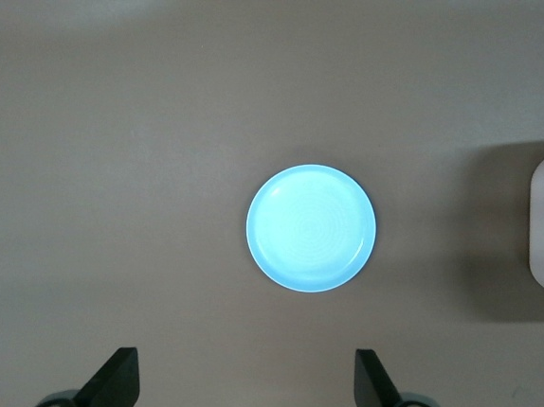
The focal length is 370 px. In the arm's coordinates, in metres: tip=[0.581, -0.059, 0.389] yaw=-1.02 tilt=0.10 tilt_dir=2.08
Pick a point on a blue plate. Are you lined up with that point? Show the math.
Blue plate: at (311, 218)
Going straight down, the gripper lands at: (289, 250)
Gap right in the image ≈ 0.033 m
Gap up in the image ≈ 0.049 m
Image right, in the arm's axes = (cos(yaw), sin(yaw)) = (cos(-1.02), sin(-1.02)) = (0.523, -0.852)
Image up, in the arm's axes = (-sin(yaw), cos(yaw)) = (0.852, 0.523)
Move = gap right × image right + gap up × image up = 0.033 × (0.523, -0.852) + 0.049 × (0.852, 0.523) = (0.059, -0.002) m
Target = tip + move = (0.581, -0.059) + (0.059, -0.002) = (0.640, -0.061) m
Distance to move = √(0.059² + (-0.002)²) = 0.059 m
Lined up (within 0.02 m)? 0.059 ≥ 0.02, so no
